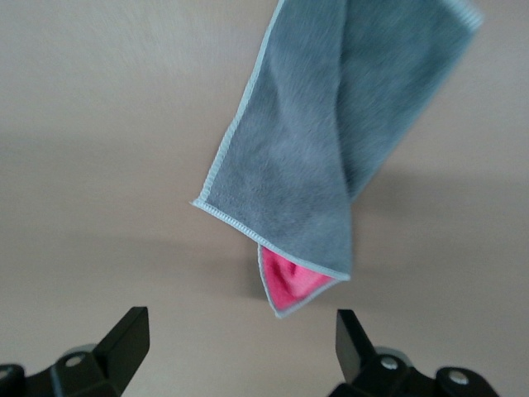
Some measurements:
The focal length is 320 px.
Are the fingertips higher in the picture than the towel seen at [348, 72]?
No.
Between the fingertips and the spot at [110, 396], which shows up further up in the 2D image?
The fingertips.
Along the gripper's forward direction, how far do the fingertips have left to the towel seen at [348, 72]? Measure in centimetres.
6.3 centimetres.
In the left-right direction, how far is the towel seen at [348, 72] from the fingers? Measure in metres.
Right: 0.066 metres.
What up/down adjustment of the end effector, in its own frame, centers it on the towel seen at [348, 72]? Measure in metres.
Up: 0.138 metres.
